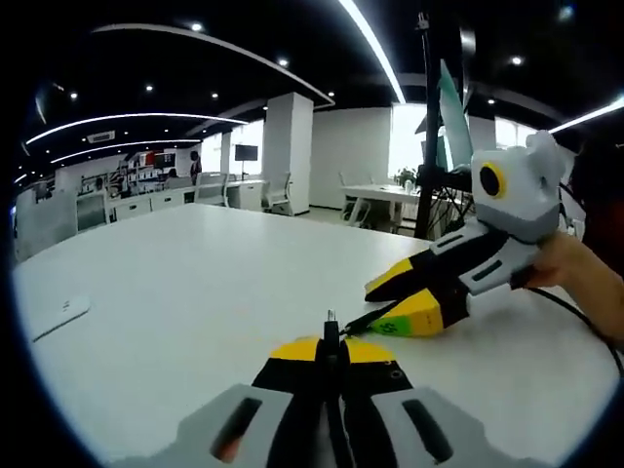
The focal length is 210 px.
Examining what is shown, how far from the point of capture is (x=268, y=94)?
12.223 feet

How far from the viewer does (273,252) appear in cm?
28.0

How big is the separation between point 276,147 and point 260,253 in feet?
13.413

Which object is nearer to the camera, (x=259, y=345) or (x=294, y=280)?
(x=259, y=345)

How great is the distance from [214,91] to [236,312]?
4979mm

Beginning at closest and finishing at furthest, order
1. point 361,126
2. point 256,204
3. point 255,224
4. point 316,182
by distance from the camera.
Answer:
point 255,224 → point 256,204 → point 361,126 → point 316,182

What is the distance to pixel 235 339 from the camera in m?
0.120

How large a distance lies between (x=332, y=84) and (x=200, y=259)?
4518 mm

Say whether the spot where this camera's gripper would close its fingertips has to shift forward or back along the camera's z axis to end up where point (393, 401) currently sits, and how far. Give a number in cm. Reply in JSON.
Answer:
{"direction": "back", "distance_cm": 7.5}

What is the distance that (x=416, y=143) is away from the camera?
3933 mm

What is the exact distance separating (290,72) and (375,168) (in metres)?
2.850

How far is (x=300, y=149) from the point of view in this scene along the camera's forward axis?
12.688 feet

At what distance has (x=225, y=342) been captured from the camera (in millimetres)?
116

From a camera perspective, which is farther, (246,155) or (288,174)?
(246,155)

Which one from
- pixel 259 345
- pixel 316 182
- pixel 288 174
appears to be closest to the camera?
pixel 259 345

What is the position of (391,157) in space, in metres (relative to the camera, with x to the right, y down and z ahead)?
(1.453, -1.867, 4.278)

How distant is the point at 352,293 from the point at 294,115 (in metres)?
4.154

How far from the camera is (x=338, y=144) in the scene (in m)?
4.734

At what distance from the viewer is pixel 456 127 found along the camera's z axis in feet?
1.080

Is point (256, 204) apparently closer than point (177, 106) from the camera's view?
Yes

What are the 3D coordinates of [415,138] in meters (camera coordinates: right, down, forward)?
(1.969, -2.245, 3.905)

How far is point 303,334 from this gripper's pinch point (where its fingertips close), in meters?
0.024

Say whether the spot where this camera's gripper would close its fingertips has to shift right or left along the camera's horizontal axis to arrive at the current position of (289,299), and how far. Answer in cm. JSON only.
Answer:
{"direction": "left", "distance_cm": 3.2}

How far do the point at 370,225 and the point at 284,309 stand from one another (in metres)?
2.300

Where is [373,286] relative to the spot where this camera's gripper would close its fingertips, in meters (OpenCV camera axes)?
(0.043, -0.010, 0.049)

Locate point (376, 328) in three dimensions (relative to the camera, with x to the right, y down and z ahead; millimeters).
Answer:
(35, 64, 135)

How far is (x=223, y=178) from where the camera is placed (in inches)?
84.93
